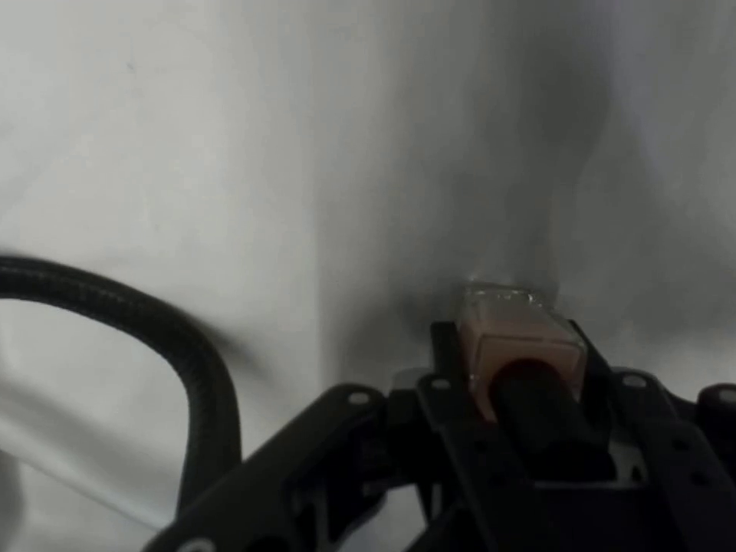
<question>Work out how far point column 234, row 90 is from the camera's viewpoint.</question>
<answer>0.166 m</answer>
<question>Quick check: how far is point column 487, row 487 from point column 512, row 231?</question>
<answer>0.098 m</answer>
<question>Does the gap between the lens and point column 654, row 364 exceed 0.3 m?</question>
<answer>no</answer>
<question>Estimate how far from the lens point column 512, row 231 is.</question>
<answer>0.168 m</answer>
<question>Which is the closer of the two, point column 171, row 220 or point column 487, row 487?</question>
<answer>point column 487, row 487</answer>
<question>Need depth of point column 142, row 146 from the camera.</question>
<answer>0.173 m</answer>
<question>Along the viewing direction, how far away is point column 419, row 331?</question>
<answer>0.180 m</answer>
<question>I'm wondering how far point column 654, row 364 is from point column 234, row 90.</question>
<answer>0.153 m</answer>
